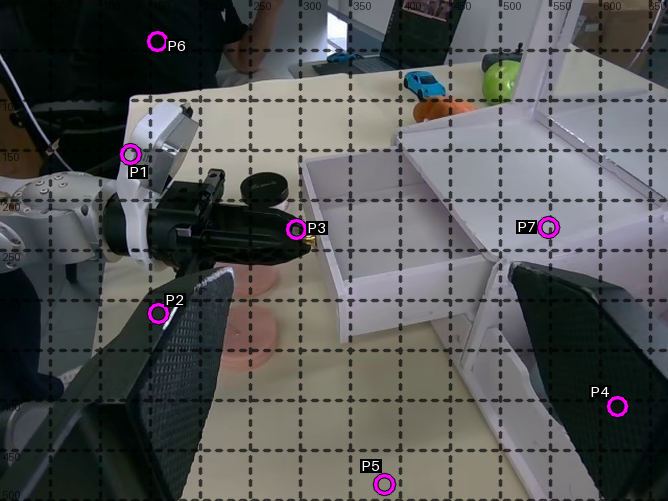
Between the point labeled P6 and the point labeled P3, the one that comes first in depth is the point labeled P3.
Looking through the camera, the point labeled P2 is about 7.1 cm away.
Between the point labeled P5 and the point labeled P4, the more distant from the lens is the point labeled P5.
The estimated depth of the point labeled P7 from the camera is 24.5 cm.
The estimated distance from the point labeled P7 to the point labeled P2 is 23.7 cm.
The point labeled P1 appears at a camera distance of 24.7 cm.
